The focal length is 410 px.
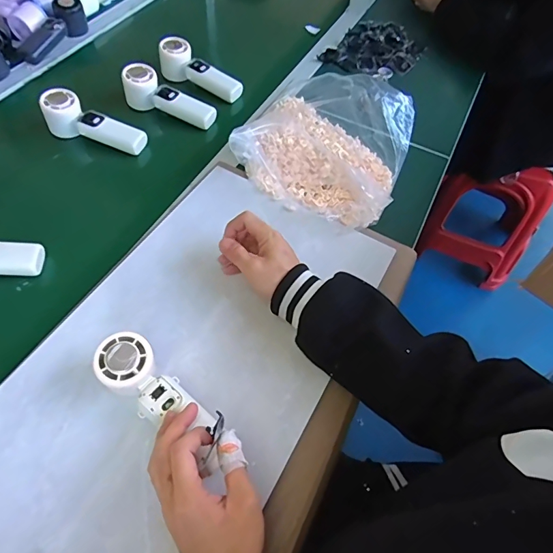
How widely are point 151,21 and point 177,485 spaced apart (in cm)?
111.6

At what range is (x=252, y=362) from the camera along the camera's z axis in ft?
1.542

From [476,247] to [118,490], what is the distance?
126.3 centimetres

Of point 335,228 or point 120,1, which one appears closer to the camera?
point 335,228

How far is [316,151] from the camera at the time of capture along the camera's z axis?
0.628m

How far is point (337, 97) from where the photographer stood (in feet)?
2.215

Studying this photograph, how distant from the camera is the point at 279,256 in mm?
463

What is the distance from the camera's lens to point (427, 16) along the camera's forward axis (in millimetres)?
949

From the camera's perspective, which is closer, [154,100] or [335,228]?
[335,228]

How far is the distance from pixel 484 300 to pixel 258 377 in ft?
3.833

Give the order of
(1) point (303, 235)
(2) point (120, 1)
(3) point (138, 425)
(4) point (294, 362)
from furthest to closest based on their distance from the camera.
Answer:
1. (2) point (120, 1)
2. (1) point (303, 235)
3. (4) point (294, 362)
4. (3) point (138, 425)

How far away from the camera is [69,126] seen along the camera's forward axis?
2.117ft

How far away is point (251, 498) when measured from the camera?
345mm

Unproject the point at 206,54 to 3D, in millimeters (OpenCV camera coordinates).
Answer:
(-203, -647, 1196)

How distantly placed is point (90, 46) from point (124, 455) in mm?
837

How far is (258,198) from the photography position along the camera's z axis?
0.601 meters

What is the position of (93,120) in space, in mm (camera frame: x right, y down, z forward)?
(-291, -247, 649)

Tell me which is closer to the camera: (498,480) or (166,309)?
(498,480)

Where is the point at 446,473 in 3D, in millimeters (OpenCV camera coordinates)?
(116, 135, 283)

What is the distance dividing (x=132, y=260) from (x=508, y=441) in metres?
0.439

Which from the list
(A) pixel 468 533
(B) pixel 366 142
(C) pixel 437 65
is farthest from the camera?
(C) pixel 437 65

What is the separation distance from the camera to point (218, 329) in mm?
489

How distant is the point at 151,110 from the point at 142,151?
91mm
